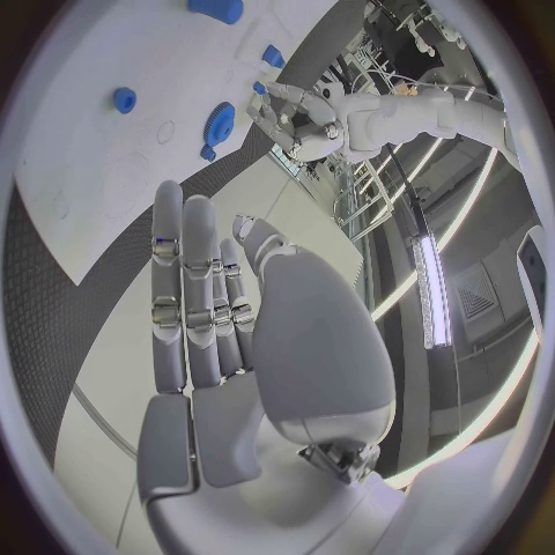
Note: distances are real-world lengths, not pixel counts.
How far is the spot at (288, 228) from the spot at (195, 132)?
39.3 inches
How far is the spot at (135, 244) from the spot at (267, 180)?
40.5 inches
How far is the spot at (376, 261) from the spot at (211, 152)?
111.2 inches
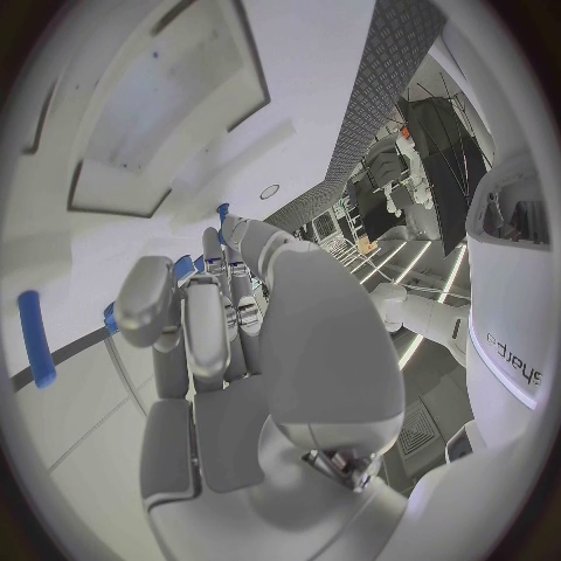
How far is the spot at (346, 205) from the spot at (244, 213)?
137.8 inches
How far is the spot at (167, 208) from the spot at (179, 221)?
0.9 inches
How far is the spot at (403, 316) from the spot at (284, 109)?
20.9 inches
